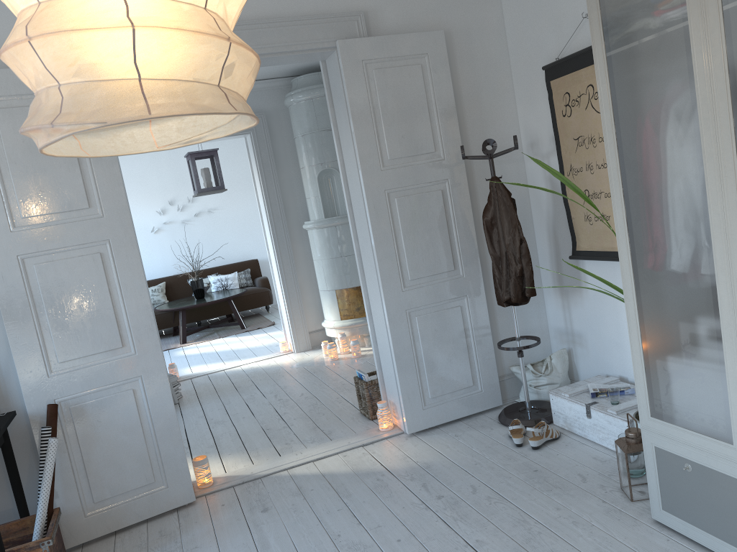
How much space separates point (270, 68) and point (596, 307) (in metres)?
3.85

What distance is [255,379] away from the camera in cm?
595

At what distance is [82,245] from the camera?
3156 millimetres

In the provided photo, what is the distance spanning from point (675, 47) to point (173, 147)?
449 centimetres

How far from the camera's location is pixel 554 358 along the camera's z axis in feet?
13.2

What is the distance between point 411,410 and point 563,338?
1113 mm

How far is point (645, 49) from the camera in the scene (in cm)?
463

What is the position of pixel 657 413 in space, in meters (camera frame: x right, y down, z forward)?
(2.16, 0.94, 4.77)

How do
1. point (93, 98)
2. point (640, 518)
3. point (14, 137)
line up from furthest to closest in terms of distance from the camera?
point (14, 137) → point (640, 518) → point (93, 98)

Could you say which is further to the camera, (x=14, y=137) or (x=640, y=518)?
(x=14, y=137)

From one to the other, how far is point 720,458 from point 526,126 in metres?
2.45

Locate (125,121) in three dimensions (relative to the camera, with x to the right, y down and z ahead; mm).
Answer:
(-285, -196, 748)

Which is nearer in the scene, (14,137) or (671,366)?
(14,137)

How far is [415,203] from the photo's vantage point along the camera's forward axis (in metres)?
3.77

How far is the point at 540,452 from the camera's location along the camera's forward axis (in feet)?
11.0

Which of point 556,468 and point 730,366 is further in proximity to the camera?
point 556,468

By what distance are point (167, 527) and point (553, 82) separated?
125 inches

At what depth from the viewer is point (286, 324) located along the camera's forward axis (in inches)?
268

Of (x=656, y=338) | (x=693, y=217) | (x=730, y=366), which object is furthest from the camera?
(x=656, y=338)

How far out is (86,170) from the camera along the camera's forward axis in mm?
3158

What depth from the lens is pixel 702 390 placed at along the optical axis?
13.7ft

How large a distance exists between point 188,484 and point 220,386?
2.53m

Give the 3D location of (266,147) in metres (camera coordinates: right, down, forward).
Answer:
(-1.04, -1.43, 6.49)
